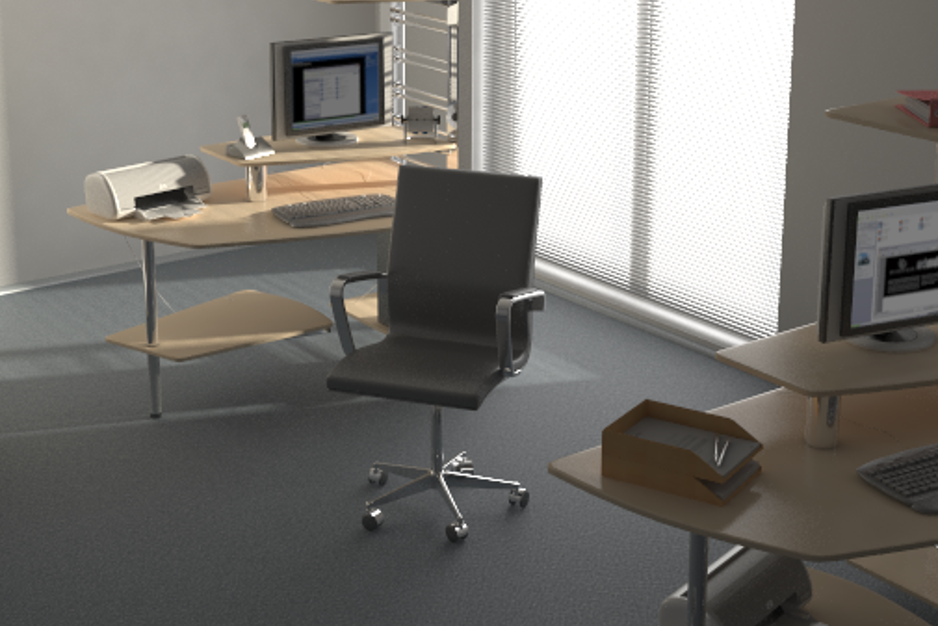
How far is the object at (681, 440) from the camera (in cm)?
384.1
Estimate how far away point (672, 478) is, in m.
3.83
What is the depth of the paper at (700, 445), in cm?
384.5
